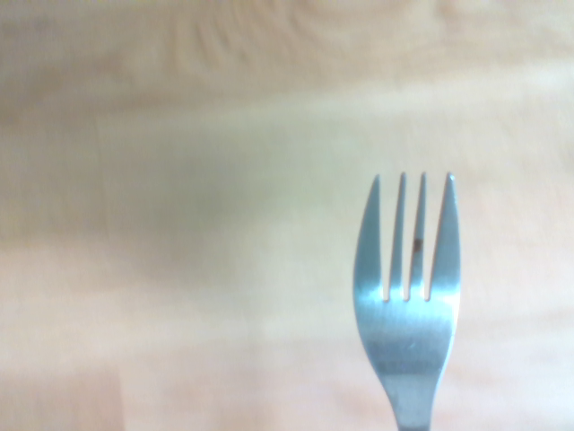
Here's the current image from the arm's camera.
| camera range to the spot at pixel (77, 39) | 233 mm |
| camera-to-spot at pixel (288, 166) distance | 225 mm |
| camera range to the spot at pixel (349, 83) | 226 mm |
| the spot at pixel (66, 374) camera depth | 226 mm |
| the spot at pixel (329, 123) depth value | 226 mm |
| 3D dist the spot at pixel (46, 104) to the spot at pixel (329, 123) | 120 mm |
